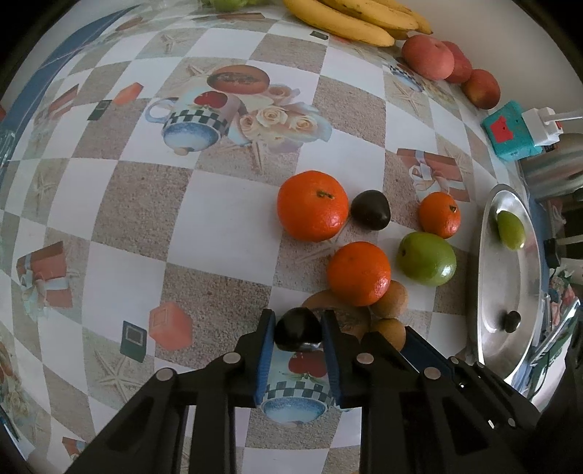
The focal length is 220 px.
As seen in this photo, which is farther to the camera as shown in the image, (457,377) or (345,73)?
(345,73)

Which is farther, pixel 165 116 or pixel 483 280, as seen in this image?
pixel 483 280

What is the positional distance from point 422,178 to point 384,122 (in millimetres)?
61

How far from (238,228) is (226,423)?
107 mm

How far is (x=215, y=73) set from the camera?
136 mm

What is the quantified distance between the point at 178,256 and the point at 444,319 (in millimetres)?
216

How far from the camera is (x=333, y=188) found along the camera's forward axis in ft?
0.37

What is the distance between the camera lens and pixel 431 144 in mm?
176

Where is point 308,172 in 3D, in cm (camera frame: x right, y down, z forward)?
(0.7, -4.6, 11.7)

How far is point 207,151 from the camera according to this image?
0.13 m

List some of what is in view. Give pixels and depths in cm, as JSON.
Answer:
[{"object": "small dark round fruit", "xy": [298, 329], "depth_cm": 11.4}]

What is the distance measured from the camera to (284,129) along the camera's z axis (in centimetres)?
14.4

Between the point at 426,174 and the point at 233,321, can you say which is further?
the point at 426,174

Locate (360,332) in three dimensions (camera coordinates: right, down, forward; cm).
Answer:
(4.5, 5.2, 14.4)

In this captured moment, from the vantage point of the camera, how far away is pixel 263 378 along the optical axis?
0.08 metres

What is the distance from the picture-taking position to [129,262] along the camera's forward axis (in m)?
0.12

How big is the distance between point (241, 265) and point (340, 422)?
0.14 metres

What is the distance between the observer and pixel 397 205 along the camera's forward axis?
160 mm
